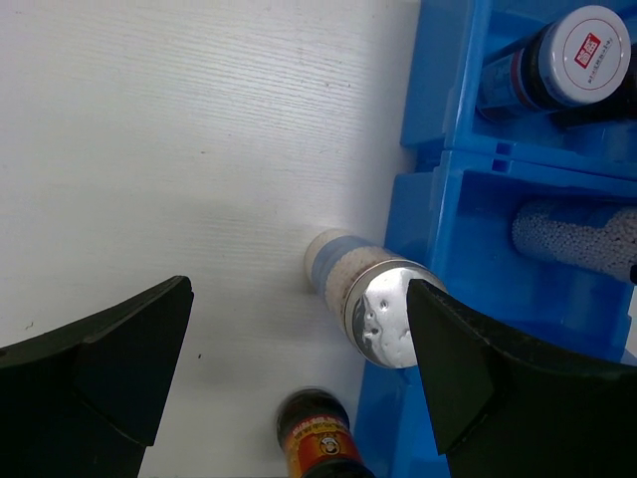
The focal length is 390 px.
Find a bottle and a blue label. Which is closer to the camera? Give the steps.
Bottle: at (571, 65), depth: about 25.4 cm
Blue label: at (336, 248), depth: about 28.3 cm
Comparison: 25.4 < 28.3
Closer to the camera: bottle
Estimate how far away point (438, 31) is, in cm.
28.0
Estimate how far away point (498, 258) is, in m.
0.38
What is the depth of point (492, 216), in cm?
36.7
